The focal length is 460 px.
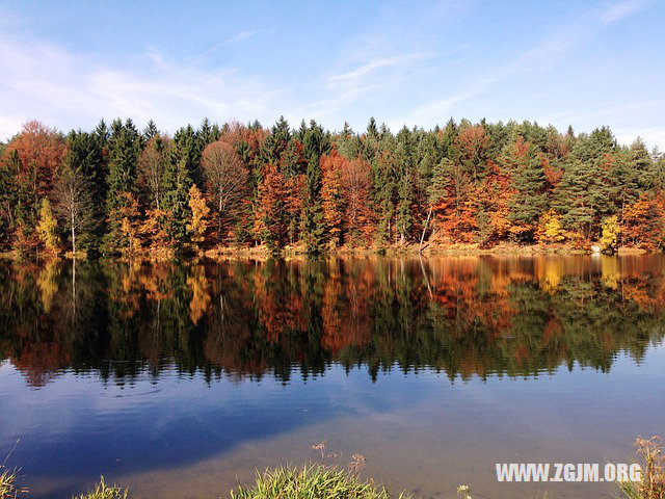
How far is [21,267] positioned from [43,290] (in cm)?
2229

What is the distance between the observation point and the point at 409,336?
16016 mm

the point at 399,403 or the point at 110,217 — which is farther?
the point at 110,217

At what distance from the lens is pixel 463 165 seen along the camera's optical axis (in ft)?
229

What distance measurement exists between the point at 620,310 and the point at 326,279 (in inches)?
760

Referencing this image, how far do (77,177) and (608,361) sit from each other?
2596 inches

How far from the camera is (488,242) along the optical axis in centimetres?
6612

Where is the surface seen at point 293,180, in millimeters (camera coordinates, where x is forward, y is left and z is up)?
(69750, 5902, 10466)

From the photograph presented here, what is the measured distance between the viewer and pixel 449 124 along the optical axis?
7700cm

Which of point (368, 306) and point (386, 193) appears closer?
point (368, 306)

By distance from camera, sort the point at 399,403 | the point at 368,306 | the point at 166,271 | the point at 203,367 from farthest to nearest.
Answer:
the point at 166,271 → the point at 368,306 → the point at 203,367 → the point at 399,403

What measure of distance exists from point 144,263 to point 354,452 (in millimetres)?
50623

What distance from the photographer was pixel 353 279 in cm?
3434

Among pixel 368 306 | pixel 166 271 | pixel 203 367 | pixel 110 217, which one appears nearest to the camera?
pixel 203 367

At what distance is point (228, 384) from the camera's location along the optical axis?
11.3 metres

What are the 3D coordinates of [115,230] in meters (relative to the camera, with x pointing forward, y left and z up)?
(62.16, 29.24, 2.59)

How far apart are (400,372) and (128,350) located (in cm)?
858

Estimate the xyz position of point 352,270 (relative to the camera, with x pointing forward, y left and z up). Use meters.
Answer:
(41.41, -1.82, -1.92)

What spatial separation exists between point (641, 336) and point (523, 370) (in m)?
6.85

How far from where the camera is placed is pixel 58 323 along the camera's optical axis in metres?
18.7

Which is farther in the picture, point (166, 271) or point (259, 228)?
point (259, 228)

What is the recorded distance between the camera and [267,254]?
6500cm

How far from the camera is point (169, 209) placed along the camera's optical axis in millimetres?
61906
